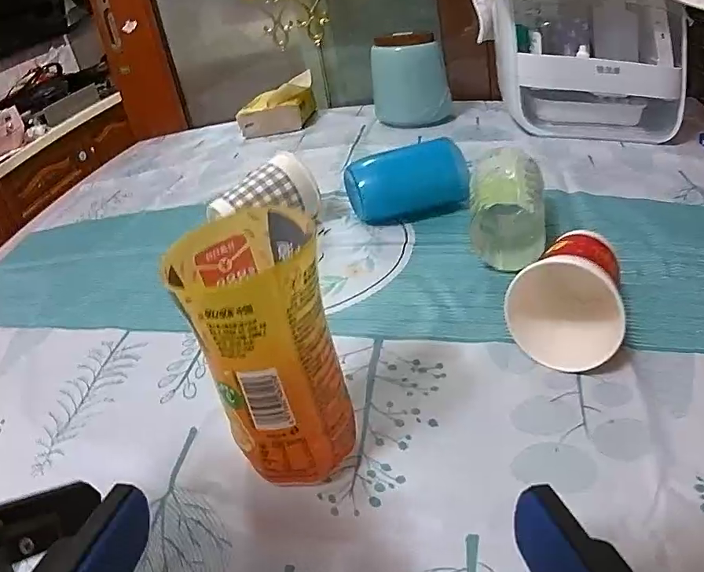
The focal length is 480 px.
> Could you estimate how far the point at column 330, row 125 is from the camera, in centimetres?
Approximately 73.3 centimetres.
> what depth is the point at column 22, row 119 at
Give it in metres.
Its depth is about 1.435 metres.
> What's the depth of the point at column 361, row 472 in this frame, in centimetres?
Maybe 23.3 centimetres.
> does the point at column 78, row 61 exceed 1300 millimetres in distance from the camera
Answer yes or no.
yes
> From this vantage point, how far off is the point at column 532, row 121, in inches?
About 23.2 inches from the camera.
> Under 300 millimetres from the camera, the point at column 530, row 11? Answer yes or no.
no
